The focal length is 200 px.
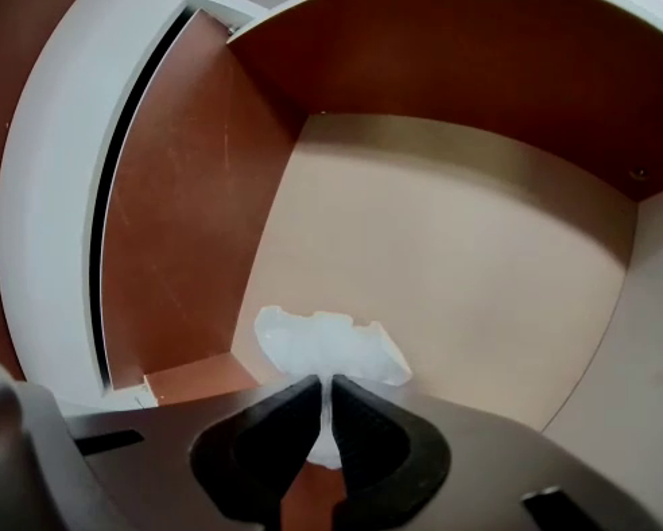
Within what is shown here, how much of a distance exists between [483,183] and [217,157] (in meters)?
0.183

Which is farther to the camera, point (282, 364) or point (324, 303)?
point (324, 303)

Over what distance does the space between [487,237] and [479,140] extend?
0.219ft

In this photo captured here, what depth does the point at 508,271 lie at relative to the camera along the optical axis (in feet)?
0.328

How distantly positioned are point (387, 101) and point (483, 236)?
0.375 ft

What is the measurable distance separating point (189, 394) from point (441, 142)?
28.3cm

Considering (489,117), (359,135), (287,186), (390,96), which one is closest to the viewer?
(489,117)

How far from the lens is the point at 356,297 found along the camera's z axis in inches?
5.76

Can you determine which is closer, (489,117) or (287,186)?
(489,117)

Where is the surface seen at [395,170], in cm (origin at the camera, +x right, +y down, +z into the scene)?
(4.6, -6.8, 13.6)

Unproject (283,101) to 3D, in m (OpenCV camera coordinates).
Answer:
(-0.041, -0.144, 0.149)

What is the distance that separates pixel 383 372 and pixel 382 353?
0.42 inches

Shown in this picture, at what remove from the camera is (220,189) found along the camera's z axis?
5.61 inches

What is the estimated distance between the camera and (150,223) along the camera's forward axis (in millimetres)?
108

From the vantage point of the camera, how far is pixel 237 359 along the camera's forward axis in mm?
206

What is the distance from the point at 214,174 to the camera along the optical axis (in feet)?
0.440

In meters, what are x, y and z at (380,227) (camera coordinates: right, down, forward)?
(0.034, -0.027, 0.140)

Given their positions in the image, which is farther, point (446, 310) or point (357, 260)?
point (357, 260)

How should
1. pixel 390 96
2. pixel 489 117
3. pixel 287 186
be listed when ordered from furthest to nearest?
pixel 287 186
pixel 390 96
pixel 489 117

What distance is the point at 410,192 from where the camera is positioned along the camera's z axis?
131 mm

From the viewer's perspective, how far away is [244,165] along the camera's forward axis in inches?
5.93

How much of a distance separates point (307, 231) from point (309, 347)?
3.79 inches

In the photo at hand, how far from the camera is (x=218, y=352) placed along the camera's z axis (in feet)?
0.652
